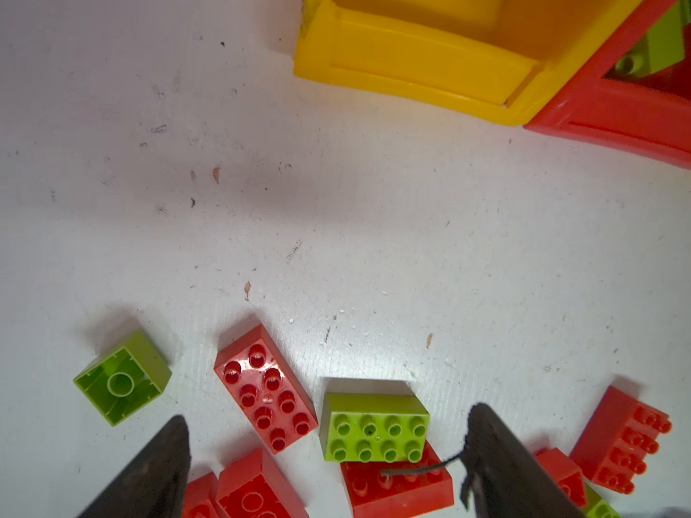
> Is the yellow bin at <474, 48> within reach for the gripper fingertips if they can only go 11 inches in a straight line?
yes
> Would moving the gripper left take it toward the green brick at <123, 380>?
yes
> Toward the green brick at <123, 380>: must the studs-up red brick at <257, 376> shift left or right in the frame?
left
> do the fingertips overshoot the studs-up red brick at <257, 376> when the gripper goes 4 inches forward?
yes
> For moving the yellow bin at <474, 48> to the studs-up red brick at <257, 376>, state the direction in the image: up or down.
down
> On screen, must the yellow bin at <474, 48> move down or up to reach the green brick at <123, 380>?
down
